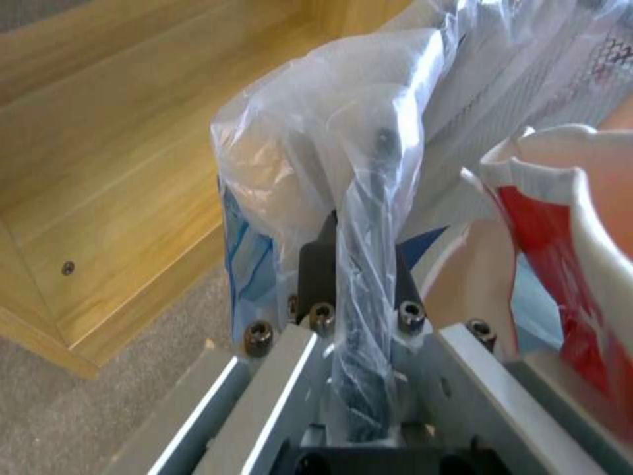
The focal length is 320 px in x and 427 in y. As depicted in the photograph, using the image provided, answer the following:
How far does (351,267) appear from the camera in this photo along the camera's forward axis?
100mm

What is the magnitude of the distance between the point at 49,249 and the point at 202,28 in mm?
346

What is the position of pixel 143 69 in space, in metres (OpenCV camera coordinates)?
(-0.255, -0.190, 0.475)

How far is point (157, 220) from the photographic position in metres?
0.39

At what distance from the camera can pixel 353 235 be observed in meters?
0.10

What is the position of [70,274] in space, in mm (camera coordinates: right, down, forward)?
(-270, 30, 352)

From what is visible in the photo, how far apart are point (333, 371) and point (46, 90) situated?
0.53 m

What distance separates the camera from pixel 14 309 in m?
0.27

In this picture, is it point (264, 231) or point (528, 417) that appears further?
point (264, 231)

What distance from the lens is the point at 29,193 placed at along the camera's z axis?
1.235 feet

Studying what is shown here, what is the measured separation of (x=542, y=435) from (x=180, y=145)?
0.46 metres

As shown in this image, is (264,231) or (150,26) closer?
(264,231)

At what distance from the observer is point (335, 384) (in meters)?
0.09

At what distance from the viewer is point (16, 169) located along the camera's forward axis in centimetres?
38.3

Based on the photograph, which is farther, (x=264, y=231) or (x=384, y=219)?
(x=264, y=231)

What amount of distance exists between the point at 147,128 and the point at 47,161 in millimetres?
118

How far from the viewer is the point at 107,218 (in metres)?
0.38

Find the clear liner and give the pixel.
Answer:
(343, 165)
